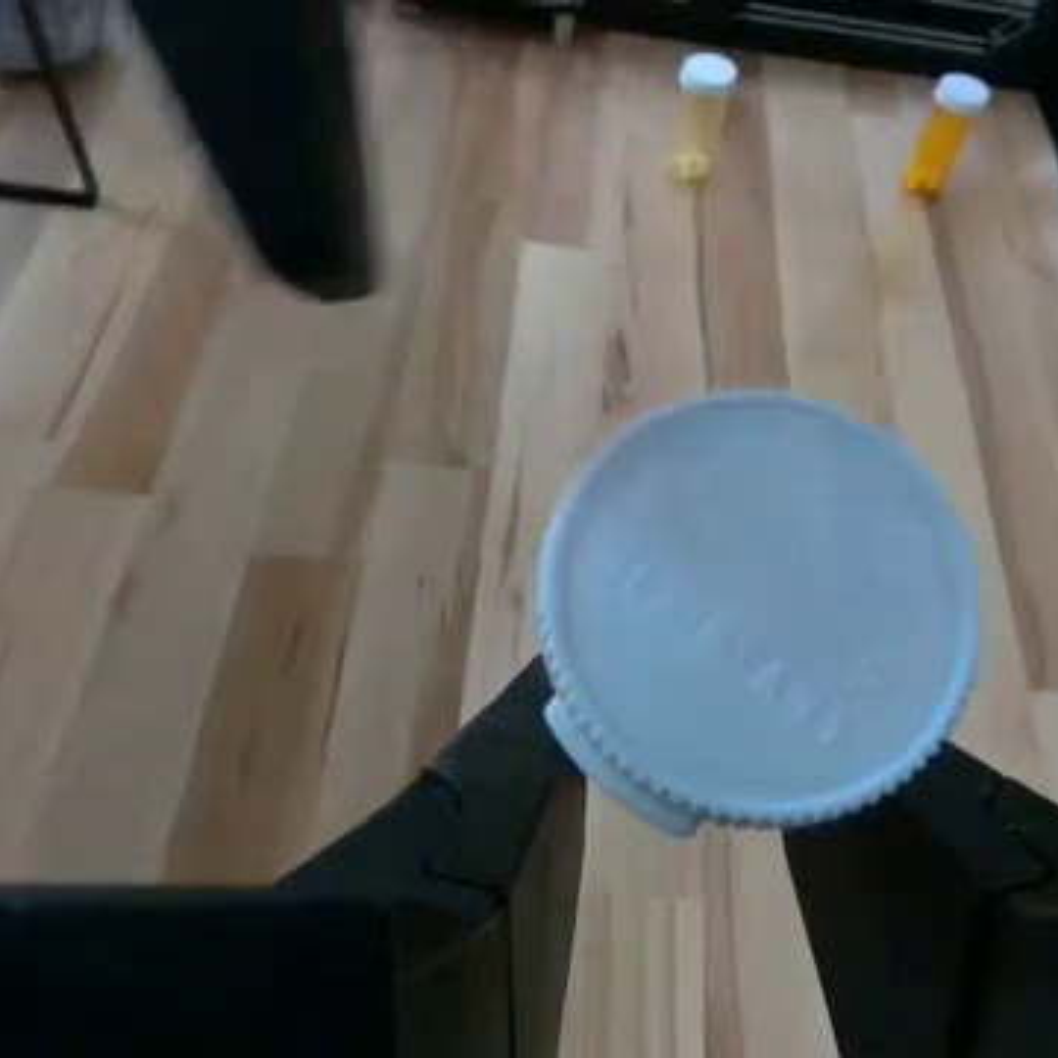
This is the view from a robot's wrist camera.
**Question:** Turned a quarter turn counterclockwise, would the yellow bottle seen at (959, 107) sit above the white cap seen at (756, 562) in the picture?
(1) no
(2) yes
**Answer:** (2) yes

**Question:** If the wrist camera rolled 180 degrees about its lens axis, on which side of the white cap seen at (756, 562) would the yellow bottle seen at (959, 107) appear, left or right?
(1) left
(2) right
**Answer:** (1) left

**Question:** A rope from the camera is just long enough to reach the yellow bottle seen at (959, 107). Would it reach the white cap seen at (756, 562) too?
(1) yes
(2) no
**Answer:** (1) yes

